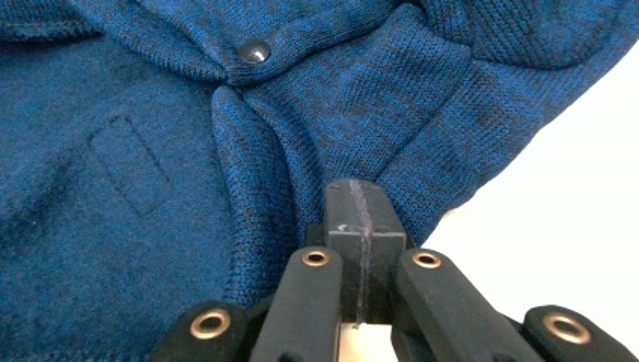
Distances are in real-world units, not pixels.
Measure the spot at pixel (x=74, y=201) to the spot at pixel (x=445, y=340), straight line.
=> approx. 12.7 cm
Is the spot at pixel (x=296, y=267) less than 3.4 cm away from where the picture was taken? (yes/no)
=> no
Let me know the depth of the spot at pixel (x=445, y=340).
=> approx. 5.1 cm
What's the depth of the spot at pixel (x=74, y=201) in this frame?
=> approx. 11.6 cm
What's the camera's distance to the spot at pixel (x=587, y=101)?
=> approx. 13.9 cm
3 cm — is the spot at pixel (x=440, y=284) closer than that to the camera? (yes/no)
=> no
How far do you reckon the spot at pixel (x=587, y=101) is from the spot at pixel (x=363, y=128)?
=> approx. 10.2 cm
